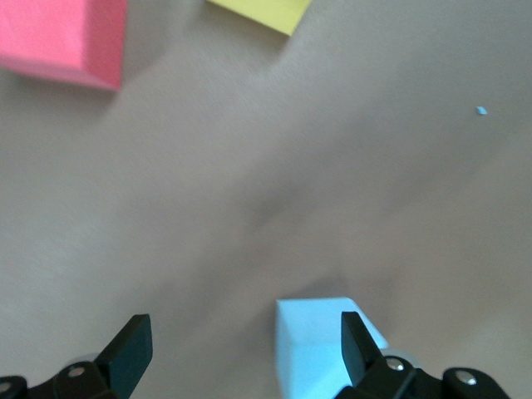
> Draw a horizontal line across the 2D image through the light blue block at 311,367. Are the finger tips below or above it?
The finger tips appear above the light blue block at 311,367 in the 2D image.
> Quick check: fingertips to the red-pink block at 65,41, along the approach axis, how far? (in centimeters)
Roughly 1.3cm.
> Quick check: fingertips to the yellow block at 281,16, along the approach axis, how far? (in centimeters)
Roughly 5.5cm.
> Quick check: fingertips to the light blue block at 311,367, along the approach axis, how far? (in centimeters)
Roughly 2.6cm.
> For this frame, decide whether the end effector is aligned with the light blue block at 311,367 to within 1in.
No
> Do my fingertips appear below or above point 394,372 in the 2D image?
In the 2D image, the fingertips are above point 394,372.
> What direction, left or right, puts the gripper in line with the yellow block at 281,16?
Right!
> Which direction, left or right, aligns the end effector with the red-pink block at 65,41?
Left, no doubt.
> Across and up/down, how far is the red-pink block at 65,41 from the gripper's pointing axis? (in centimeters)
Move the gripper 9.1cm to the left and 13.9cm up.
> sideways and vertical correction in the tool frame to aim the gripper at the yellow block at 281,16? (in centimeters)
The alignment correction needed for the yellow block at 281,16 in the tool frame is 2.0cm to the right and 16.9cm up.
